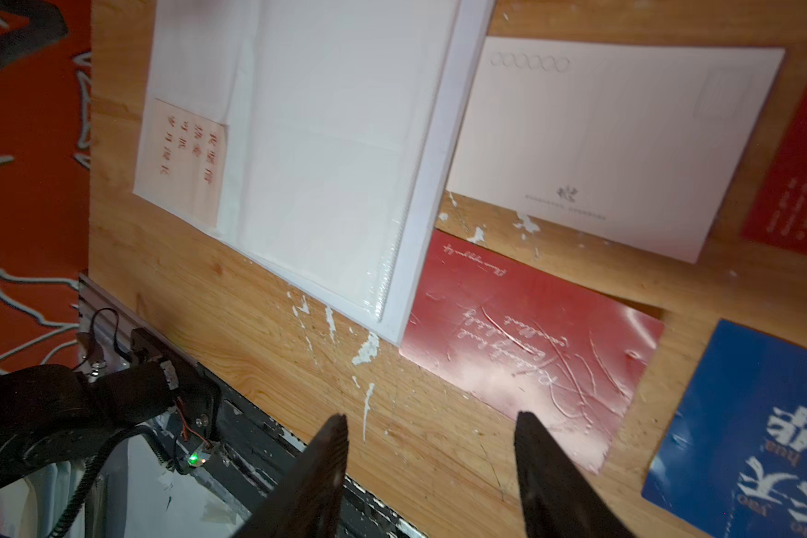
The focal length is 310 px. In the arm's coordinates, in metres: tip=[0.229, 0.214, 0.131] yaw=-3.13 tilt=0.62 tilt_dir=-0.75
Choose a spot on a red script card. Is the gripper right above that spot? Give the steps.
Red script card: pixel (531, 343)
Spot straight below the gripper: (518, 332)
Gap right in the image: about 0.008 m
Gap up in the image: about -0.005 m
Image right, in the arm's axes = (cos(yaw), sin(yaw)) = (cos(-3.13), sin(-3.13)) = (-1.000, -0.012)
Image up, in the arm's axes = (-sin(yaw), cos(yaw)) = (0.012, -1.000)
Move = gap right * image right + gap up * image up = 0.008 * (-1.000, -0.012) + (-0.005) * (0.012, -1.000) = (-0.008, 0.005) m
Target = tip + move = (0.229, 0.214) + (-0.008, 0.005) = (0.221, 0.219) m
Length of the move = sqrt((-0.008)^2 + 0.005^2) = 0.009 m
Lined up (within 0.02 m)? 0.009 < 0.02, so yes
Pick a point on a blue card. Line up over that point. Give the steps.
Blue card: pixel (775, 430)
Spot straight below the gripper: (518, 332)
Gap right in the image: about 0.121 m
Gap up in the image: about -0.027 m
Image right, in the arm's axes = (cos(yaw), sin(yaw)) = (cos(-3.13), sin(-3.13)) = (-1.000, -0.012)
Image up, in the arm's axes = (-sin(yaw), cos(yaw)) = (0.012, -1.000)
Move = gap right * image right + gap up * image up = 0.121 * (-1.000, -0.012) + (-0.027) * (0.012, -1.000) = (-0.121, 0.026) m
Target = tip + move = (0.229, 0.214) + (-0.121, 0.026) = (0.108, 0.240) m
Length of the move = sqrt((-0.121)^2 + 0.026^2) = 0.124 m
Lined up to begin with (within 0.02 m)? 0.124 >= 0.02, so no
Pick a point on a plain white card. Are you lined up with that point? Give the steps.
Plain white card: pixel (613, 143)
Spot straight below the gripper: (518, 332)
Gap right in the image: about 0.049 m
Gap up in the image: about 0.105 m
Image right, in the arm's axes = (cos(yaw), sin(yaw)) = (cos(-3.13), sin(-3.13)) = (-1.000, -0.012)
Image up, in the arm's axes = (-sin(yaw), cos(yaw)) = (0.012, -1.000)
Move = gap right * image right + gap up * image up = 0.049 * (-1.000, -0.012) + 0.105 * (0.012, -1.000) = (-0.048, -0.106) m
Target = tip + move = (0.229, 0.214) + (-0.048, -0.106) = (0.181, 0.108) m
Length of the move = sqrt((-0.048)^2 + (-0.106)^2) = 0.116 m
Lined up (within 0.02 m)? 0.116 >= 0.02, so no
